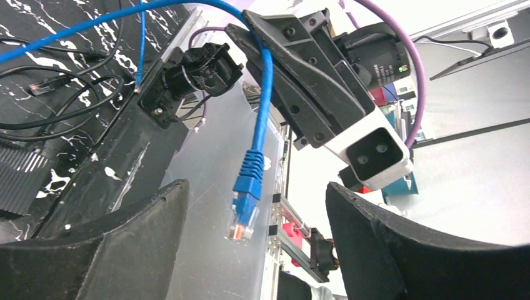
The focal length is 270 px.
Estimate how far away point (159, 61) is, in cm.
53.3
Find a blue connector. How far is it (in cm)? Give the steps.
Pixel: (249, 181)
Opposite edges: (241, 240), (252, 150)
Size in the image = √((252 - 241)² + (240 - 150)²) = 91 px
Actual size ≈ 4.1 cm
Depth = focal length · actual size / size in the image = 270 · 4.1 / 91 = 12.2 cm
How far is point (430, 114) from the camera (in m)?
2.764
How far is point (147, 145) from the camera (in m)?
0.457
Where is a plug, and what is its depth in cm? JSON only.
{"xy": [41, 87], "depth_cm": 32.7}
